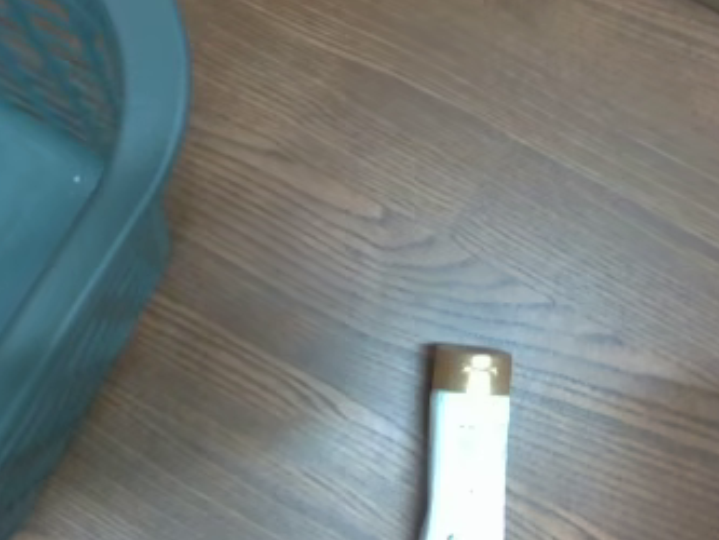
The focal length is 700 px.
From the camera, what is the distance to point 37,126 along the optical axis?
437 mm

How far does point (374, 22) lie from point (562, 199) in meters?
0.181

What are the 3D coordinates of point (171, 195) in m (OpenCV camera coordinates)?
(-0.125, -0.050, 0.464)

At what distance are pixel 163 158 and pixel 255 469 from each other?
0.301m

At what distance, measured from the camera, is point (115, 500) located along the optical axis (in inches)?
17.28

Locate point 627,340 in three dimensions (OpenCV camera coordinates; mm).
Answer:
(182, 47, 480)

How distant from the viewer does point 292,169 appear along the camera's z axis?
1.555 feet

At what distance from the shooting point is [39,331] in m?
0.184

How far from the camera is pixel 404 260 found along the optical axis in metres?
0.473

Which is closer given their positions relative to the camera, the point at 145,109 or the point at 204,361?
the point at 145,109

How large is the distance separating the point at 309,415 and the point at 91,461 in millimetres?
139

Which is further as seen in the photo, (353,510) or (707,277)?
(707,277)

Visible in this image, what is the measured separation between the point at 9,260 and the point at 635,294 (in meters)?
0.413

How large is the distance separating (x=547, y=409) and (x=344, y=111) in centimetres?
24.3

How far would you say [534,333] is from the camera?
475mm

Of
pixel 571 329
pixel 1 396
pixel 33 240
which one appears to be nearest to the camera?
pixel 1 396

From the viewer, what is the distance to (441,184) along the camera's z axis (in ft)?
1.580

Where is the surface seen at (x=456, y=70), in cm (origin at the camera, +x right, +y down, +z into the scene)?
(6.8, -14.1, 49.2)

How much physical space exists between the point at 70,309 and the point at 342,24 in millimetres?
360

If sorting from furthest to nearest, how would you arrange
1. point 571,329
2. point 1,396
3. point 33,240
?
point 571,329
point 33,240
point 1,396

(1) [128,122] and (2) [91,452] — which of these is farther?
(2) [91,452]

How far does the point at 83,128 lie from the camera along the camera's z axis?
15.65 inches

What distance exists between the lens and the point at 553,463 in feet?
1.529
